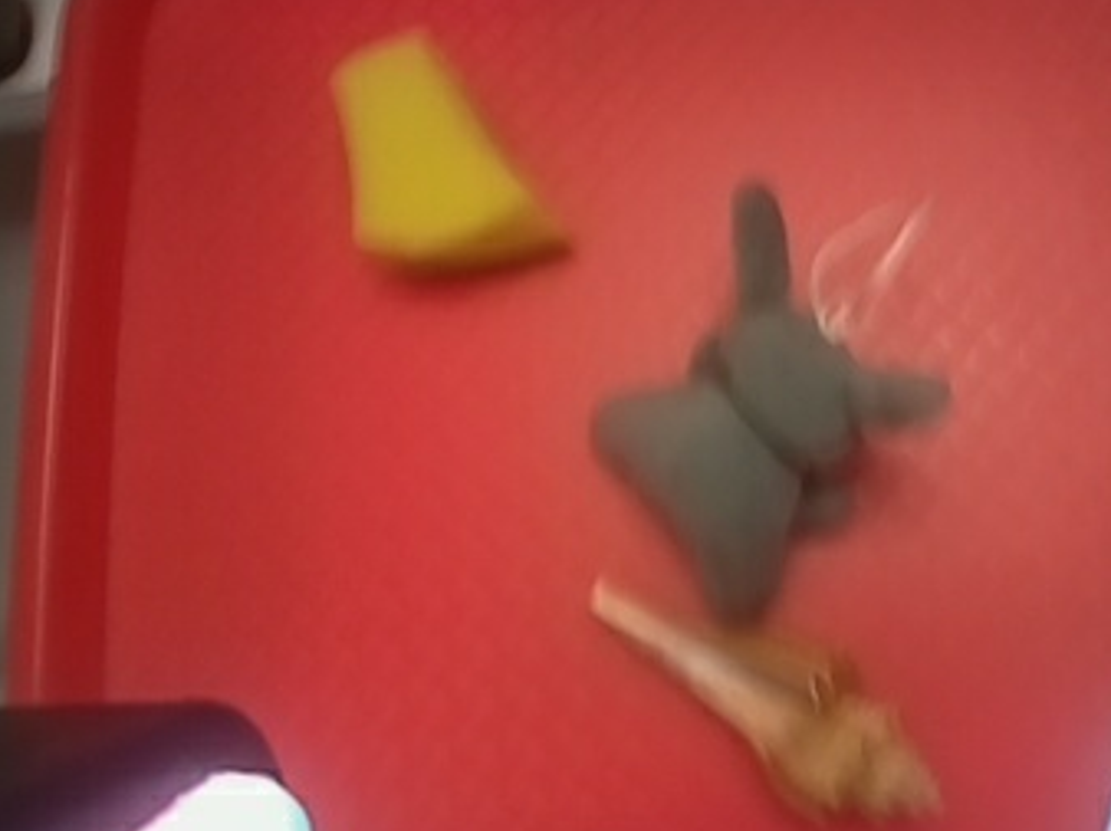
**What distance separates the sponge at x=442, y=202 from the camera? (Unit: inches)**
About 10.0 in.

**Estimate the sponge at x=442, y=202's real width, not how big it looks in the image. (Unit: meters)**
About 0.038 m.

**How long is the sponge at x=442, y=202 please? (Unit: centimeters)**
About 6.1 cm.

